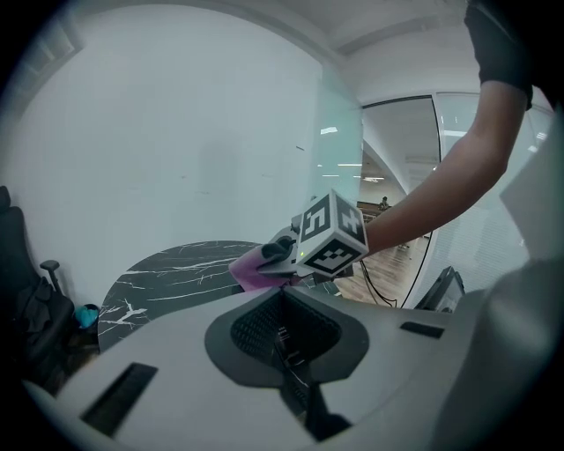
lens-to-spot at pixel 307,154 distance - 101.0 cm
nearest pick (the spot at pixel 249,146, the spot at pixel 389,166) - the spot at pixel 249,146
viewer distance to the spot at pixel 170,210 - 59.2 cm
the spot at pixel 170,169 depth (from camera) - 55.3 cm
range offset the spot at pixel 201,181 behind the spot at pixel 313,251 - 51.9 cm
point-to-point distance the spot at pixel 201,181–the spot at pixel 170,210 - 23.2 cm
